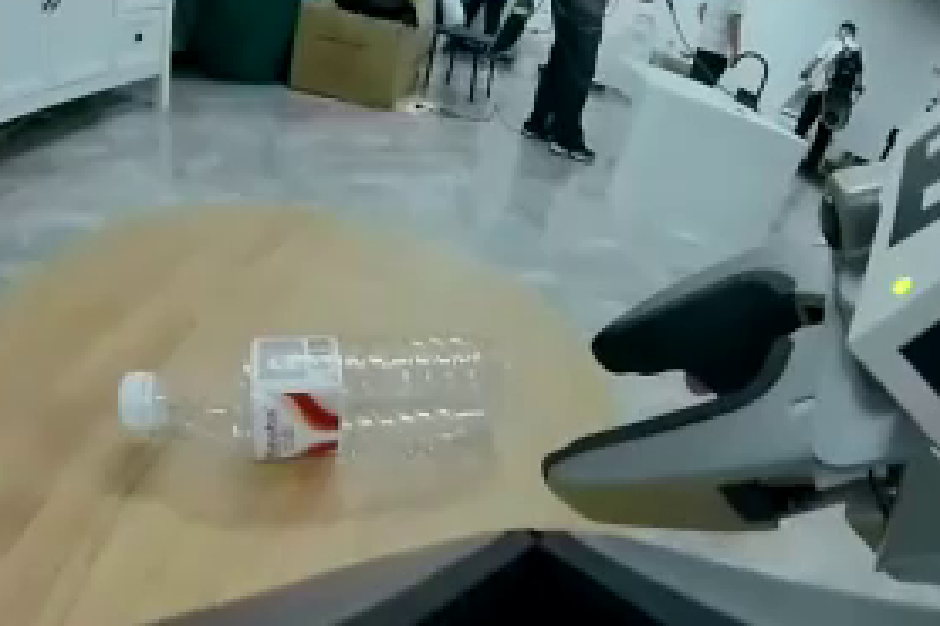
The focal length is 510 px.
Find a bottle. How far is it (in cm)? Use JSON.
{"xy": [309, 390], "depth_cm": 25.5}
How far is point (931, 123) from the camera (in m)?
0.115
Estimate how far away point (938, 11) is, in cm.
437.5
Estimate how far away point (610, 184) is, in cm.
228.4
